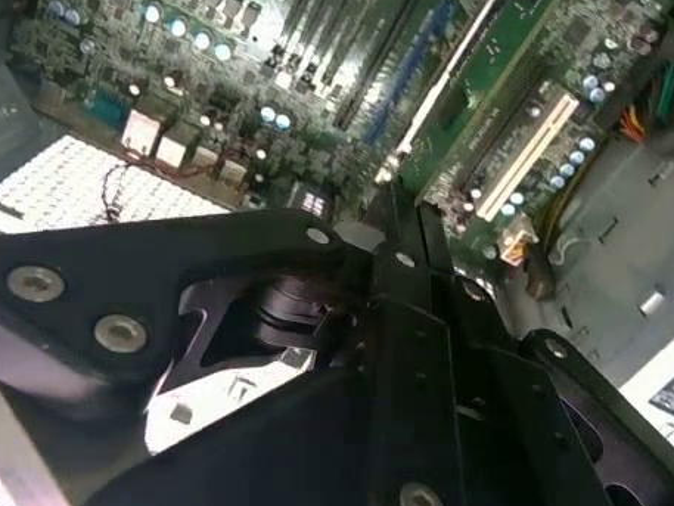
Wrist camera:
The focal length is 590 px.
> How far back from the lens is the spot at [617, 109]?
Roughly 30.2 cm
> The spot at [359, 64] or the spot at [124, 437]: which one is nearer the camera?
The spot at [124, 437]
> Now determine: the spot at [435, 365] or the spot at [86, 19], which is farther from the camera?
The spot at [86, 19]
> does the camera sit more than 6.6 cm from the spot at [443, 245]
Yep
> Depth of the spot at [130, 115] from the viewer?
Roughly 32.1 cm
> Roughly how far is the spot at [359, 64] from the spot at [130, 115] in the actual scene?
Roughly 12.8 cm
